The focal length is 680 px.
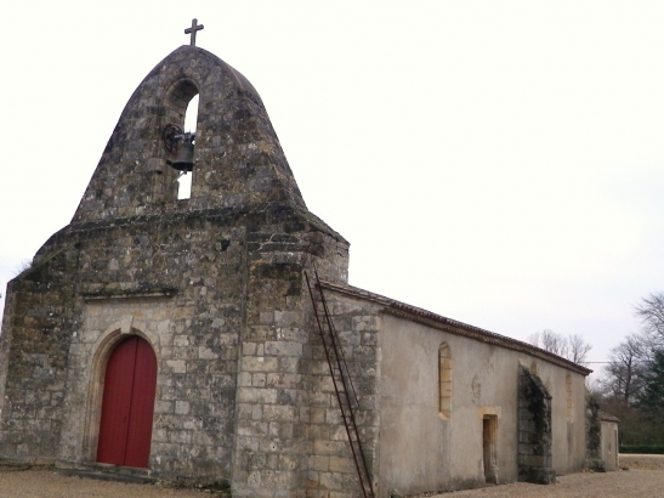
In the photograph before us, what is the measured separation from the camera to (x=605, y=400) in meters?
44.1

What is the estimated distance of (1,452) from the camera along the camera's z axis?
11.3 metres

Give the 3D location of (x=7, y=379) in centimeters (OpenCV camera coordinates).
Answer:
(-558, 225, 1145)

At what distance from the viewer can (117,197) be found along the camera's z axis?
12.6 m

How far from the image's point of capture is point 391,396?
32.7ft

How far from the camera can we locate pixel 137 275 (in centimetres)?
1173

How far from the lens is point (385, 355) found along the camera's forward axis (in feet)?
32.5

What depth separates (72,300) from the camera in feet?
40.4

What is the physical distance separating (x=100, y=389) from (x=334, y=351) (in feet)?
15.6

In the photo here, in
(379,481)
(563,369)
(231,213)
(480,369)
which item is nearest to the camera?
(379,481)

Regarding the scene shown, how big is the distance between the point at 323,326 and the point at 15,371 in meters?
5.76

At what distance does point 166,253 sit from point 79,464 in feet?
12.8

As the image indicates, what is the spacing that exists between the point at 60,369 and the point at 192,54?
6260 mm

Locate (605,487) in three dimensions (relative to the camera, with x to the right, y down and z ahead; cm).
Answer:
(571, 500, 1453)

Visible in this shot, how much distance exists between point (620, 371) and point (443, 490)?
38208 millimetres

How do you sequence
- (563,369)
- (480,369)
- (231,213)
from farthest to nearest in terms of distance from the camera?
(563,369) > (480,369) > (231,213)

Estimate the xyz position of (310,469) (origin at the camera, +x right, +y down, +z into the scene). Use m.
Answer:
(-0.30, 3.04, 9.36)

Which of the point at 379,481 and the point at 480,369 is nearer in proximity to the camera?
the point at 379,481

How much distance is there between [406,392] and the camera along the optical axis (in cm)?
1042

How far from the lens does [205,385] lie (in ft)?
34.4

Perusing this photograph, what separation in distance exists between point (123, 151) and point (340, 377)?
6.33 metres

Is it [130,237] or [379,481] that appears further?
[130,237]

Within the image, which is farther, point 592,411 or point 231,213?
point 592,411
